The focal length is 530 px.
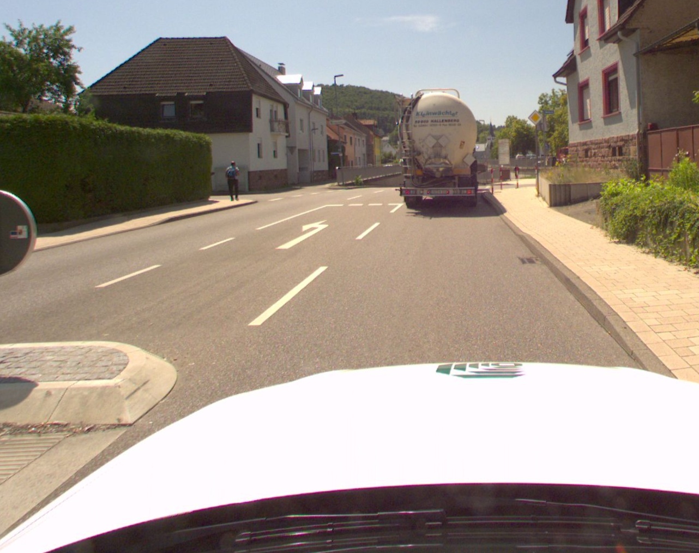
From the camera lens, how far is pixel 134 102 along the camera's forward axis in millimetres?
38125

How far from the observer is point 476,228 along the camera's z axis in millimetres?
12134

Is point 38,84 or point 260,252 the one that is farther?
point 38,84

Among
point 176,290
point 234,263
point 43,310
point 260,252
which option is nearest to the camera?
point 43,310

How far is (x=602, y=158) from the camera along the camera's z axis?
17653mm

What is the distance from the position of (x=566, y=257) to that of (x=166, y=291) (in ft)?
17.4

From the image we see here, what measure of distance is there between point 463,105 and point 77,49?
62.9 ft

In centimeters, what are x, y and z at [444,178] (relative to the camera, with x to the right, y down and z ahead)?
(338, -336, 1839)

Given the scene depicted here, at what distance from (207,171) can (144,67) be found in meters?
20.8

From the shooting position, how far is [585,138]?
64.7 feet

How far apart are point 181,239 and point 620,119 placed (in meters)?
13.1

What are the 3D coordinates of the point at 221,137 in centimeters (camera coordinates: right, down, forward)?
(-839, -934, 3758)

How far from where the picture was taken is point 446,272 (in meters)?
7.51

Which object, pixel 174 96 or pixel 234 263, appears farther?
pixel 174 96

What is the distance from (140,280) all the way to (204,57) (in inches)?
1401

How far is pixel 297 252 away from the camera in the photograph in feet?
33.5

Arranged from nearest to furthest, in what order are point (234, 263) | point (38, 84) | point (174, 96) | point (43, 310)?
point (43, 310)
point (234, 263)
point (38, 84)
point (174, 96)

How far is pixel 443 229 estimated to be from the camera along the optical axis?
12.3 m

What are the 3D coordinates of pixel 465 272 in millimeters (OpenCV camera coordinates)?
(1653, -38, 7468)

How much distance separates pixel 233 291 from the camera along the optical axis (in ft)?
23.8

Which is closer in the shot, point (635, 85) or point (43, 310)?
point (43, 310)

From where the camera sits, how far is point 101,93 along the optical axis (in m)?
38.3

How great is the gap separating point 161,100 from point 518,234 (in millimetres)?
33064
